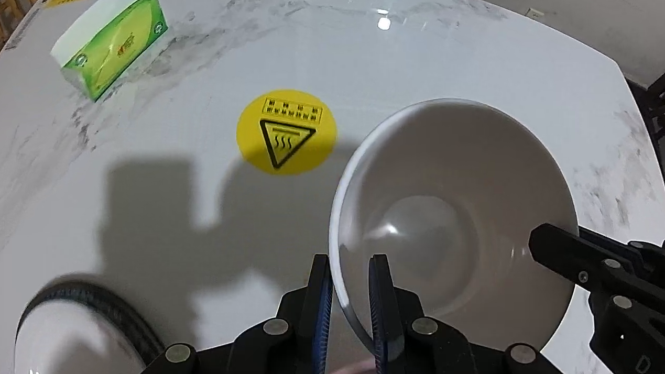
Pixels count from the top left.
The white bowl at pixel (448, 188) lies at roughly 0.165 metres from the camera.
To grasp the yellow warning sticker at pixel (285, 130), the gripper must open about 0.098 metres.
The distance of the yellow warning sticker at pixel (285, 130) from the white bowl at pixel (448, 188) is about 0.191 metres.
